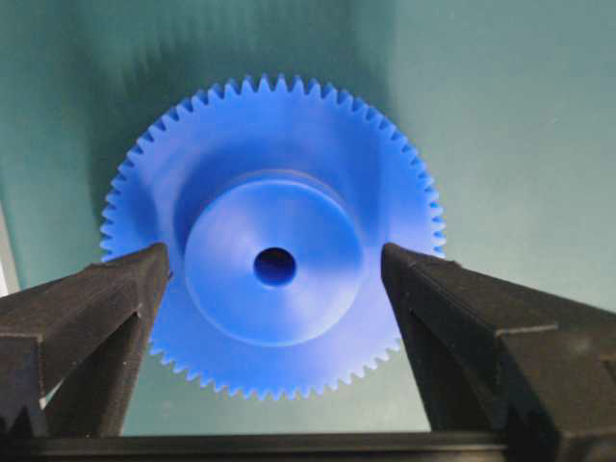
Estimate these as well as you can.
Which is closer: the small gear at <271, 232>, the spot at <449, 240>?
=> the small gear at <271, 232>
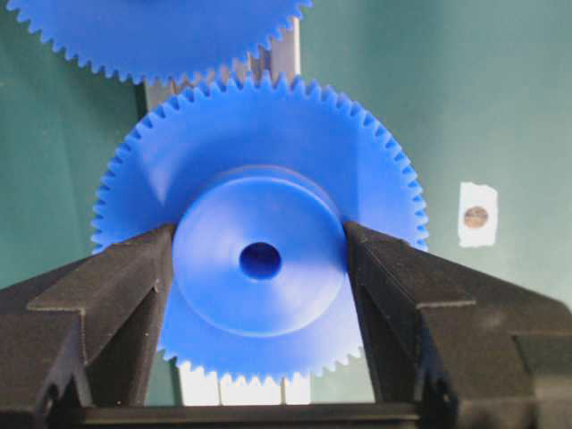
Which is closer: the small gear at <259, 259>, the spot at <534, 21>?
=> the small gear at <259, 259>
